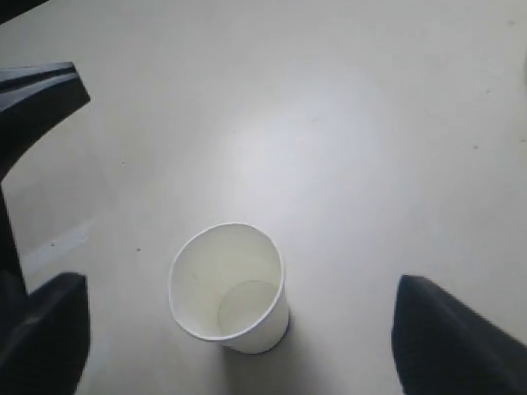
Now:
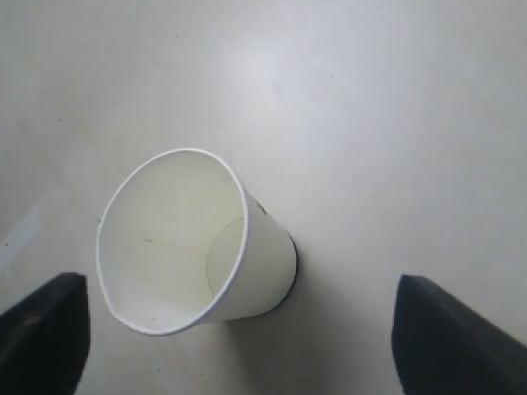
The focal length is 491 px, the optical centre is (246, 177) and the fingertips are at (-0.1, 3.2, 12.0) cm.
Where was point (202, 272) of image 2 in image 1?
[216, 309]
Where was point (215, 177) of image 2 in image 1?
[256, 249]
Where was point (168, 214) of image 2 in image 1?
[213, 263]
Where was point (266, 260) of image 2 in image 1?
[279, 314]
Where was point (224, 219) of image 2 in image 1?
[243, 277]
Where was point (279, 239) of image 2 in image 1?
[285, 305]
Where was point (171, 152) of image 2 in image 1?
[236, 223]
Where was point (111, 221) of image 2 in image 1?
[183, 255]
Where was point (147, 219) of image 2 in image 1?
[201, 262]
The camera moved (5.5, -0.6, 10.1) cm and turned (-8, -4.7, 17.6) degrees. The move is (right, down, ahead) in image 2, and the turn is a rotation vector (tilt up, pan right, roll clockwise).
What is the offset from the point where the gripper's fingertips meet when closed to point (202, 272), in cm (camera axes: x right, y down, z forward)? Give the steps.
In image 1: (216, 309)
Lens distortion: small
Corrected for the turn = (216, 309) rotated by (8, 4.7, -17.6) degrees = (286, 236)
Parallax in x = 286 - 202 = 84 px
Pixels from centre = 286 - 246 = 40 px
Depth = (focal length * move right - pixels from centre * move ahead) / parallax = (491 * 5.5 - 40 * 10.1) / 84 = (2700.5 - 404) / 84 = 2296.5 / 84 = 27.3 cm
Right of the camera = (x - centre x) * depth / focal length = (202 - 246) * 27.3 / 491 = -2.4 cm
Down from the camera = (y - centre y) * depth / focal length = (272 - 177) * 27.3 / 491 = 5.3 cm
From the fingertips = (right, down, depth) - fingertips = (-2.4, 5.3, 27.3) - (-0.1, 3.2, 12.0) = (-2.3, 2.1, 15.3) cm
Between the fingers? no
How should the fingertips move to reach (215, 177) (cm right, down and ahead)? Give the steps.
In image 1: (256, 249)
Lens distortion: small
Corrected for the turn = (256, 249) rotated by (8, 4.7, -17.6) degrees = (306, 169)
Parallax in x = 306 - 215 = 91 px
Pixels from centre = 306 - 246 = 60 px
Depth = (focal length * move right - pixels from centre * move ahead) / parallax = (491 * 5.5 - 60 * 10.1) / 91 = (2700.5 - 606) / 91 = 2094.5 / 91 = 23.0 cm
Right of the camera = (x - centre x) * depth / focal length = (215 - 246) * 23.0 / 491 = -1.5 cm
Down from the camera = (y - centre y) * depth / focal length = (177 - 177) * 23.0 / 491 = 0.0 cm
From the fingertips = (right, down, depth) - fingertips = (-1.5, 0.0, 23.0) - (-0.1, 3.2, 12.0) = (-1.4, -3.2, 11.0) cm
Between the fingers? no
